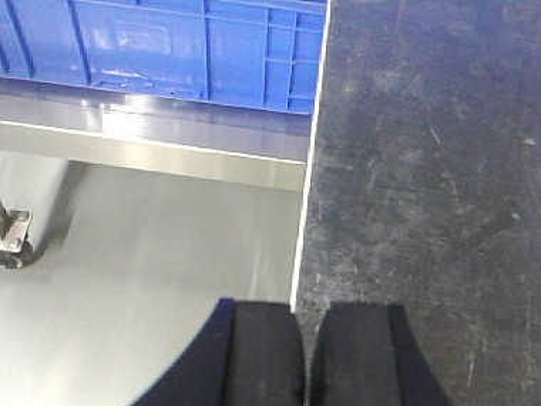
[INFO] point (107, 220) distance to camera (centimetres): 126.1
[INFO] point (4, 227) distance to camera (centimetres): 110.6
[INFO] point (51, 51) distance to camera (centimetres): 80.1
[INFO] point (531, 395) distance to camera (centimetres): 24.5
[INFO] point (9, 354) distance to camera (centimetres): 112.2
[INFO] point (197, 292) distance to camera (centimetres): 119.5
